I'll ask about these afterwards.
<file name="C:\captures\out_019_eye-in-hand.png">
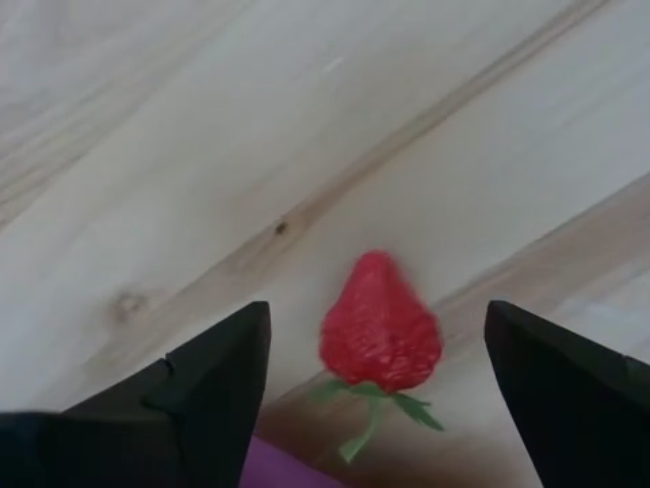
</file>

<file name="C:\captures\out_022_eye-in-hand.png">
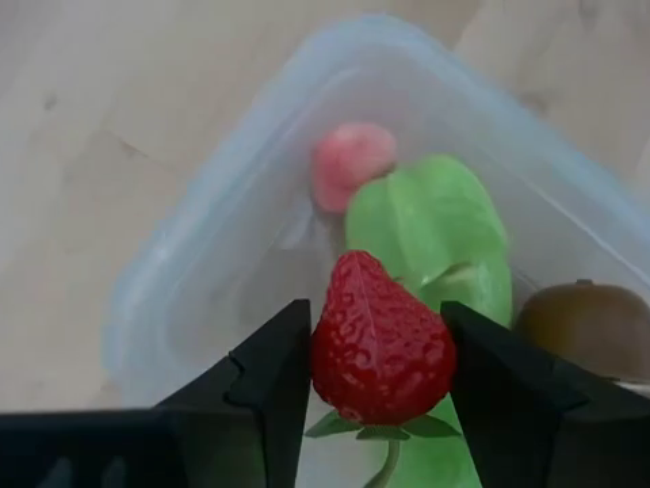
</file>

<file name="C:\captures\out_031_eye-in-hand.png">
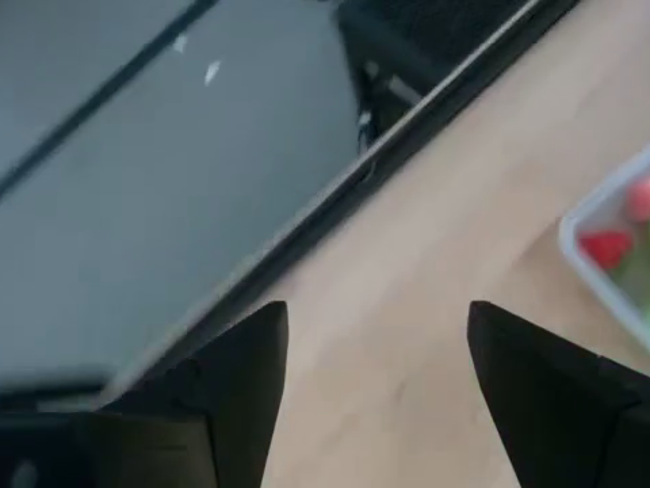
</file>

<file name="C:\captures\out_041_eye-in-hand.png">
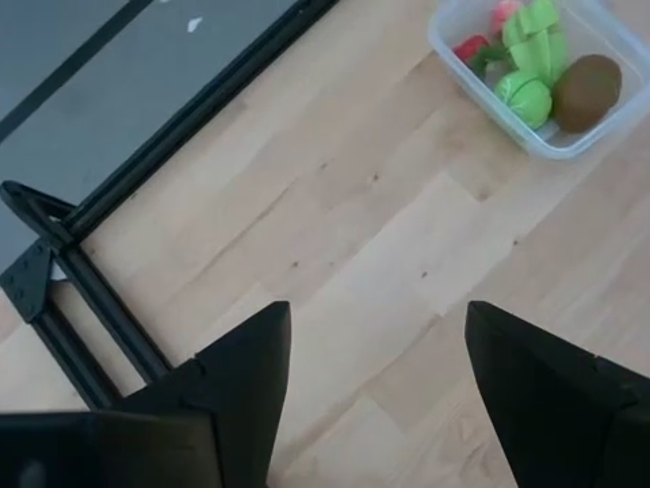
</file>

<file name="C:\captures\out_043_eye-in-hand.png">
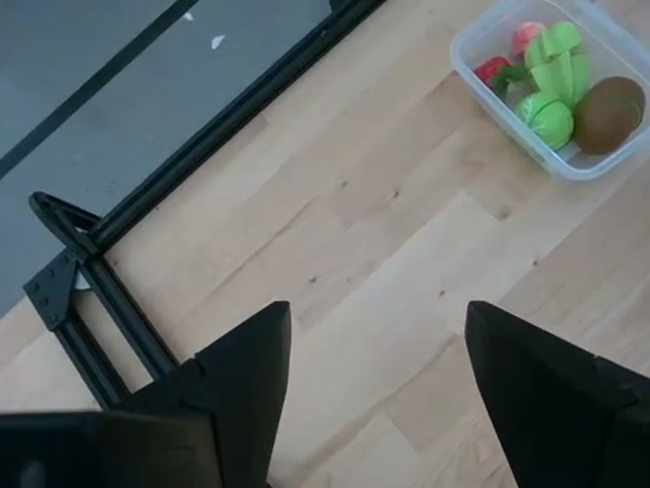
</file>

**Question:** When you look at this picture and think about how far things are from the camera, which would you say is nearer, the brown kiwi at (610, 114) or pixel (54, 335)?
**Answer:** the brown kiwi at (610, 114)

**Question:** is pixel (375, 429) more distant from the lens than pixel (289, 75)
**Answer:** no

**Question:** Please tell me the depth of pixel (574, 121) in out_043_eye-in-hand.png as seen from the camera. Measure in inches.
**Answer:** 14.3 inches

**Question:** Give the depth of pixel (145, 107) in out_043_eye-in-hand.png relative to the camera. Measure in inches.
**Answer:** 60.7 inches

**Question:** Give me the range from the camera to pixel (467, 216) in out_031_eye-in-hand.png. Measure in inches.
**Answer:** 13.2 inches

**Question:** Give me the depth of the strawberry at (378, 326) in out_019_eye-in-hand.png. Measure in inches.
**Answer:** 4.1 inches

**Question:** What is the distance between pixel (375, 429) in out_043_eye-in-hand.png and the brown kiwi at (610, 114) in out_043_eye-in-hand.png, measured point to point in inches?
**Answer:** 12.7 inches

